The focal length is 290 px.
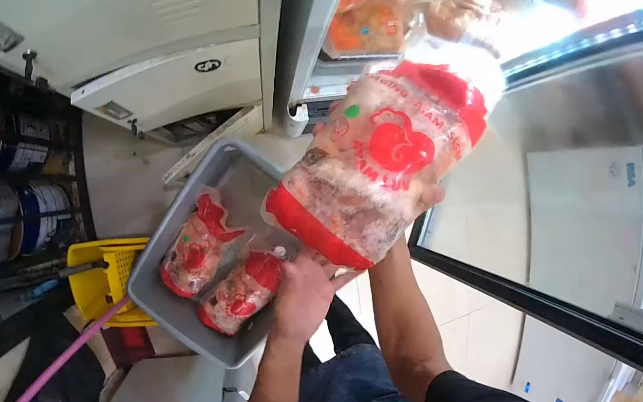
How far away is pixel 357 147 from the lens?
0.24m

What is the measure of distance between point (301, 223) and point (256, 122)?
64.1 cm

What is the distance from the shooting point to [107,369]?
26.64 inches

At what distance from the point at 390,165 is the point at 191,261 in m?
0.54

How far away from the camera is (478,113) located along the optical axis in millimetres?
269

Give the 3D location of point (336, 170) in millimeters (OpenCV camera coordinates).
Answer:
(12, -25, 233)

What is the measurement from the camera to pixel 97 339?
2.386ft

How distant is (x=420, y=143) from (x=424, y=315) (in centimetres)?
22.3

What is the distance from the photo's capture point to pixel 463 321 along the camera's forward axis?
1221 millimetres

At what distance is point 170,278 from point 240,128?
0.43 meters

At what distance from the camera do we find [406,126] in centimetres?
24.0

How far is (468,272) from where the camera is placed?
0.55 metres

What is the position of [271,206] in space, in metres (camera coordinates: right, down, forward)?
(-0.045, 0.004, 0.258)

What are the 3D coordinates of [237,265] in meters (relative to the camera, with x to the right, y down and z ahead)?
(-0.200, 0.152, 0.658)

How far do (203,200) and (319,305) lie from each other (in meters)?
0.41

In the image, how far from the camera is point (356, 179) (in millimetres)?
232

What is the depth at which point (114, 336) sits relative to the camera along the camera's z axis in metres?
0.86
